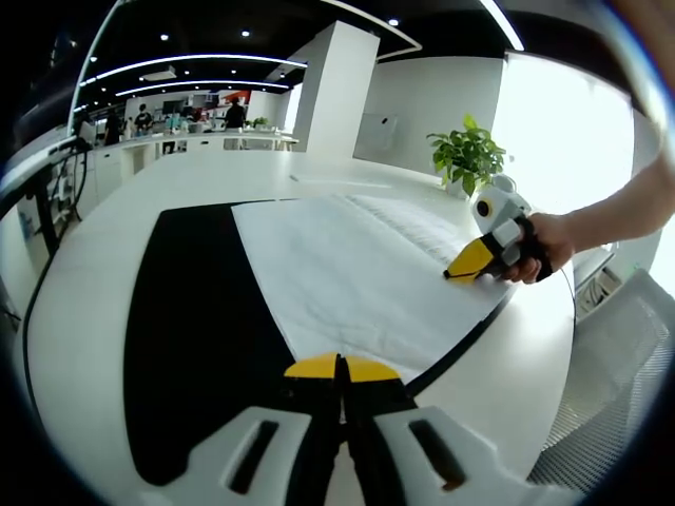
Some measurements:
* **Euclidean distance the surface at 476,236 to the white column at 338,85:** 284.6 centimetres
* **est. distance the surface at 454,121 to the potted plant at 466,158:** 221.6 centimetres
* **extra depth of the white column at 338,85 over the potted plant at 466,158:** 154.4 centimetres
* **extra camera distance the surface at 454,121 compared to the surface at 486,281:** 200.9 centimetres
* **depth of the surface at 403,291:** 18.7 centimetres
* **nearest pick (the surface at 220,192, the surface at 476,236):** the surface at 220,192
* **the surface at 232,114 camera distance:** 336.2 centimetres
